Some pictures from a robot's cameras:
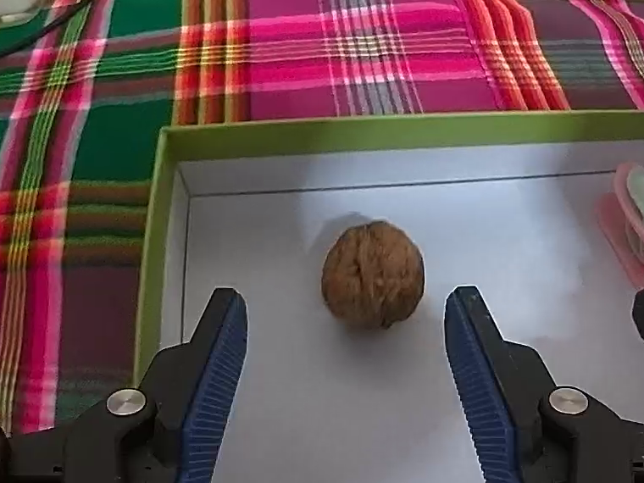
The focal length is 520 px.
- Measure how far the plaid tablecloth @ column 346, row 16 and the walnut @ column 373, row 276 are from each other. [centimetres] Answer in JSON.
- {"result_cm": 13.3}
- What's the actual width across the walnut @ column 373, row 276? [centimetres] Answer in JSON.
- {"result_cm": 2.8}
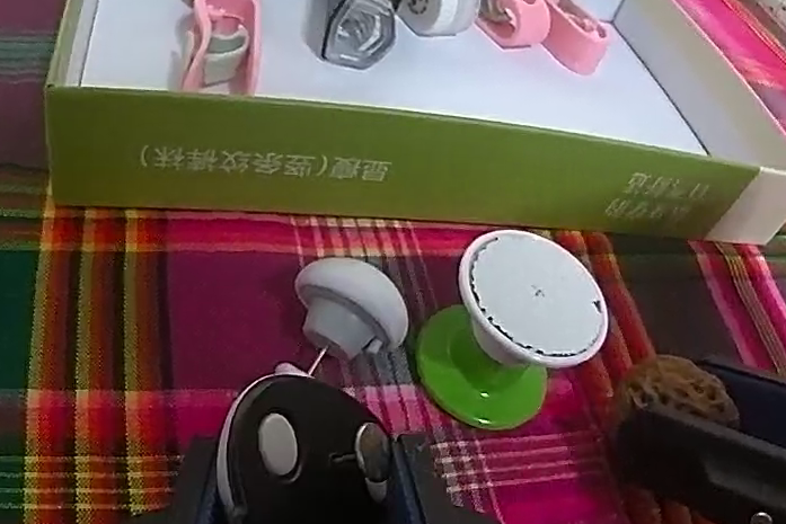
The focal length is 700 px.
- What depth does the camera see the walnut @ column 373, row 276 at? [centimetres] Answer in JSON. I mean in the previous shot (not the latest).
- {"result_cm": 13.4}
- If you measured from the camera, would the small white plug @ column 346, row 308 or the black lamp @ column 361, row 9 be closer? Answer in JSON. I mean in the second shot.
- {"result": "small white plug"}
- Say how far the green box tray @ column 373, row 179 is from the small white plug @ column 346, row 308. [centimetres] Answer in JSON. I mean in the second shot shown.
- {"result_cm": 4.2}
